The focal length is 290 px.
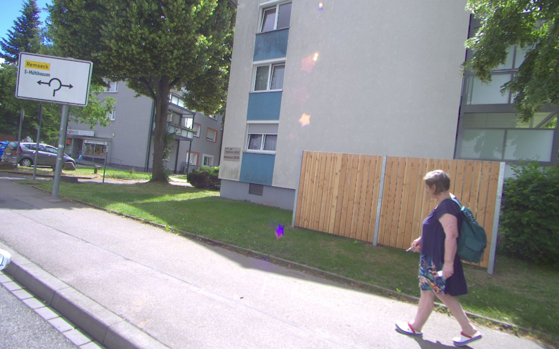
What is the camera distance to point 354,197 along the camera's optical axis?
21.8ft

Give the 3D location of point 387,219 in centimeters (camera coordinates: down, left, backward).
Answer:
(77, -230, -623)

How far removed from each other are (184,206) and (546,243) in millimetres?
9082

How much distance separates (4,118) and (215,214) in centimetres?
3304

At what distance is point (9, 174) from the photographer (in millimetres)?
13773

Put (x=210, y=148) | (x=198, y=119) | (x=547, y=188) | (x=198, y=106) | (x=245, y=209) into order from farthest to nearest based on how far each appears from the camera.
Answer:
(x=210, y=148) > (x=198, y=119) > (x=198, y=106) > (x=245, y=209) > (x=547, y=188)

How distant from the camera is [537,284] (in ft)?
16.1

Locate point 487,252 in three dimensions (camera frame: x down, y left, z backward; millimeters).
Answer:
(627, -1908, -2652)

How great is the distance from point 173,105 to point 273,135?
18.5 metres

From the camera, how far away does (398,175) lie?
6.14 meters

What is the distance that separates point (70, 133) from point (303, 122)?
98.1 ft

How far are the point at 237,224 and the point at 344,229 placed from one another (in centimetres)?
263

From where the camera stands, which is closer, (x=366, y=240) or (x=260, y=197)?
(x=366, y=240)

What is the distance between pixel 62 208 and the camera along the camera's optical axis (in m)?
7.37

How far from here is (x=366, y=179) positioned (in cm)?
652

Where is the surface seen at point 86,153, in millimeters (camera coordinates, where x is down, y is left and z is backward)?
(-2640, 18603, -27567)

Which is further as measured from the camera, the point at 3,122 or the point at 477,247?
the point at 3,122

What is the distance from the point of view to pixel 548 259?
20.0ft

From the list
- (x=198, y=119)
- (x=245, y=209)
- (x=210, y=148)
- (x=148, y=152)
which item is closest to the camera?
(x=245, y=209)

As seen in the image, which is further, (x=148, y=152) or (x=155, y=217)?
(x=148, y=152)

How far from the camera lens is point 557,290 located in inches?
185

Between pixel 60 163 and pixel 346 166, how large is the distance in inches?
662

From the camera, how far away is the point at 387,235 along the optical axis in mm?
6208
